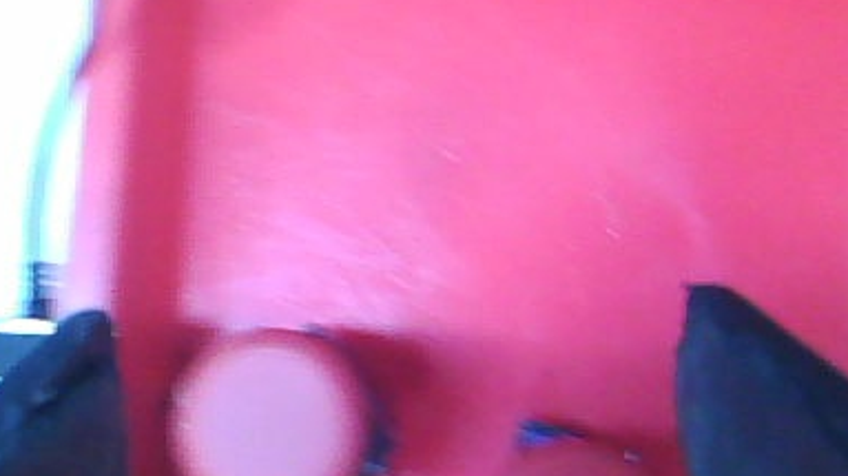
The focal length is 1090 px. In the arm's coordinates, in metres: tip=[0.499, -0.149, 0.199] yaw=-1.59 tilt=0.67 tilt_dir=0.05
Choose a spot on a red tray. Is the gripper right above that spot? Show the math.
Red tray: at (466, 76)
Spot straight below the gripper: (449, 416)
Offset right in the image ~ 0.008 m
Offset up in the image ~ 0.092 m
Image right, in the arm's axes = (cos(yaw), sin(yaw)) = (cos(-1.59), sin(-1.59)) = (-0.019, -1.000)
Image up, in the arm's axes = (-sin(yaw), cos(yaw)) = (1.000, -0.019)
Move = offset right * image right + offset up * image up = 0.008 * (-0.019, -1.000) + 0.092 * (1.000, -0.019) = (0.092, -0.010) m
New position = tip + move = (0.499, -0.149) + (0.092, -0.010) = (0.591, -0.159) m
Distance to move = sqrt(0.092**2 + (-0.010)**2) = 0.093 m
Lined up (within 0.02 m)? 0.093 >= 0.02, so no
